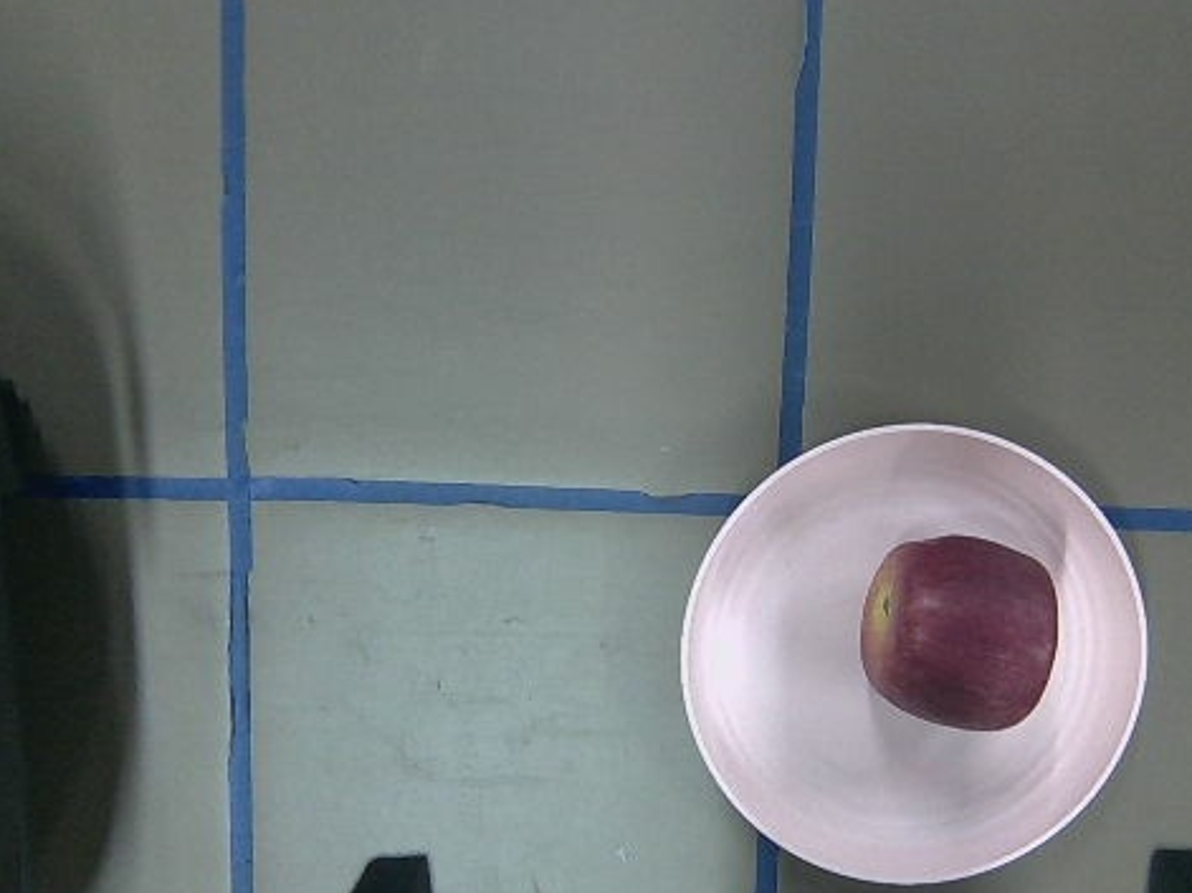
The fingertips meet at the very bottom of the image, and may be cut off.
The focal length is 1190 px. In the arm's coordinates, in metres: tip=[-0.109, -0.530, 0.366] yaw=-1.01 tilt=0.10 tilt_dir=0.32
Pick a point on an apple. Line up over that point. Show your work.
Apple: at (960, 618)
Going straight down, the gripper lands at: (729, 593)
Error right in the image ~ 0.084 m
Error up in the image ~ -0.003 m
Image right, in the arm's axes = (cos(yaw), sin(yaw)) = (cos(-1.01), sin(-1.01)) = (0.532, -0.847)
Image up, in the arm's axes = (-sin(yaw), cos(yaw)) = (0.847, 0.532)
Move = error right * image right + error up * image up = 0.084 * (0.532, -0.847) + (-0.003) * (0.847, 0.532) = (0.042, -0.073) m
Goal = tip + move = (-0.109, -0.530) + (0.042, -0.073) = (-0.067, -0.603) m
Length of the move = sqrt(0.042**2 + (-0.073)**2) = 0.084 m
Lined up before moving (within 0.02 m)? 0.084 >= 0.02, so no
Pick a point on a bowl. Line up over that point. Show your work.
Bowl: at (869, 790)
Going straight down, the gripper lands at: (729, 593)
Error right in the image ~ 0.060 m
Error up in the image ~ -0.090 m
Image right, in the arm's axes = (cos(yaw), sin(yaw)) = (cos(-1.01), sin(-1.01)) = (0.532, -0.847)
Image up, in the arm's axes = (-sin(yaw), cos(yaw)) = (0.847, 0.532)
Move = error right * image right + error up * image up = 0.060 * (0.532, -0.847) + (-0.090) * (0.847, 0.532) = (-0.044, -0.099) m
Goal = tip + move = (-0.109, -0.530) + (-0.044, -0.099) = (-0.153, -0.629) m
Length of the move = sqrt((-0.044)**2 + (-0.099)**2) = 0.108 m
Lined up before moving (within 0.02 m)? 0.108 >= 0.02, so no
